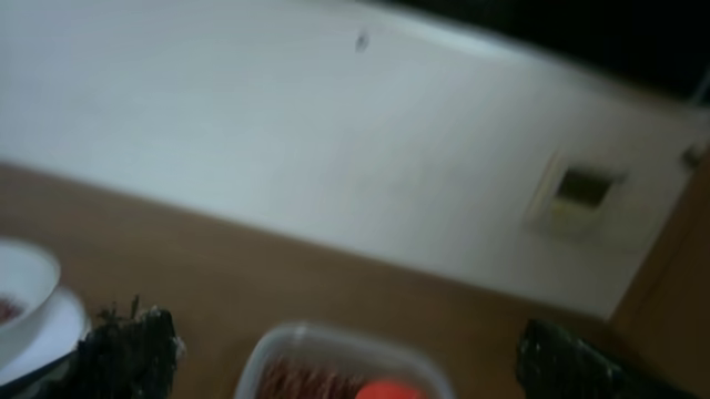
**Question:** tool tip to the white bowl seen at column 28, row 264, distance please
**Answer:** about 12.7in

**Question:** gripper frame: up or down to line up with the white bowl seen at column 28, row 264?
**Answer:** down

